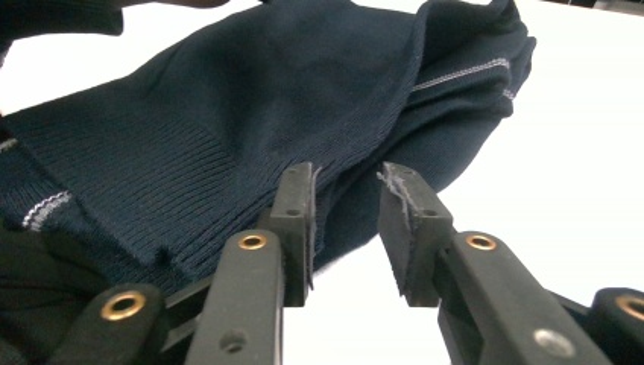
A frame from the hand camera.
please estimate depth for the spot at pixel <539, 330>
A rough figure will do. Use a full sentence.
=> The distance between the lens and the spot at pixel <539, 330> is 5 centimetres.
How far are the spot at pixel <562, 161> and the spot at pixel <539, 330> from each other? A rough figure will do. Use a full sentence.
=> The 3D distance between the spot at pixel <562, 161> and the spot at pixel <539, 330> comes to 18 centimetres.
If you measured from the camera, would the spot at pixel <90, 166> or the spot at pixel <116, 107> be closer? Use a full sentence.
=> Of the spot at pixel <90, 166> and the spot at pixel <116, 107>, the lower depth value goes to the spot at pixel <90, 166>.
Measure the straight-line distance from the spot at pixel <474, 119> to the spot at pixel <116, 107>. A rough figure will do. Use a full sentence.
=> The 3D distance between the spot at pixel <474, 119> and the spot at pixel <116, 107> comes to 23 centimetres.
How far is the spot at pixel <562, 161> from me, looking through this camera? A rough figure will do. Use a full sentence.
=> The spot at pixel <562, 161> appears at a camera distance of 19 centimetres.
